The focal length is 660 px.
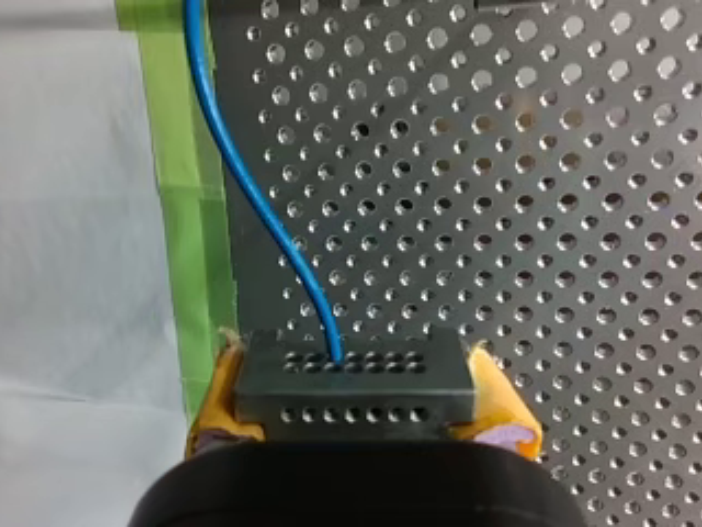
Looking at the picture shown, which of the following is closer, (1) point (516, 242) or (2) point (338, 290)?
(1) point (516, 242)

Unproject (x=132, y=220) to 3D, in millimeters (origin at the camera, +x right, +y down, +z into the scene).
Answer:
(-129, -25, 392)

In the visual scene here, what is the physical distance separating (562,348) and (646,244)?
2.75 inches

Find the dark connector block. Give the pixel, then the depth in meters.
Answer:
(358, 385), 0.119 meters

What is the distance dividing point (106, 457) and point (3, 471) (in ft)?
0.368

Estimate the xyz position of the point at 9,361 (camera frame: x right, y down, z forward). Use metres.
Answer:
(-0.245, 0.070, 0.472)

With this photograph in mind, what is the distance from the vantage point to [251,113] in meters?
0.346

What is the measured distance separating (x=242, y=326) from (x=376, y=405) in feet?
0.938

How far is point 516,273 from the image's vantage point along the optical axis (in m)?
0.343

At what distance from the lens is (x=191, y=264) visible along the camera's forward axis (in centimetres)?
38.7

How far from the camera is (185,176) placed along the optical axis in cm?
36.8

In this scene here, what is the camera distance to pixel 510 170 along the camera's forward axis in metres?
0.325

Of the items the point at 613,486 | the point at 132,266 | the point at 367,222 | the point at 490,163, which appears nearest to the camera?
the point at 490,163

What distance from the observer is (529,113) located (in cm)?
31.4

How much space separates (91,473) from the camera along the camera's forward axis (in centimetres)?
47.9

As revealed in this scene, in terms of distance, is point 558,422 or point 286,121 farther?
point 558,422

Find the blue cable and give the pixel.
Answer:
(253, 187)

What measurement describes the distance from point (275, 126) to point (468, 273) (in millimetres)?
127

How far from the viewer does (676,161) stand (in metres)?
0.307
